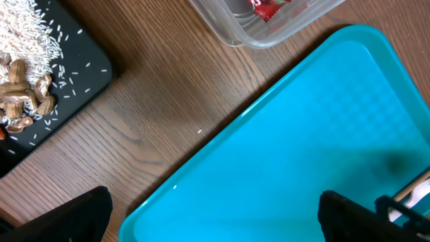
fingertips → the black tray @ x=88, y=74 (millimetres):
211
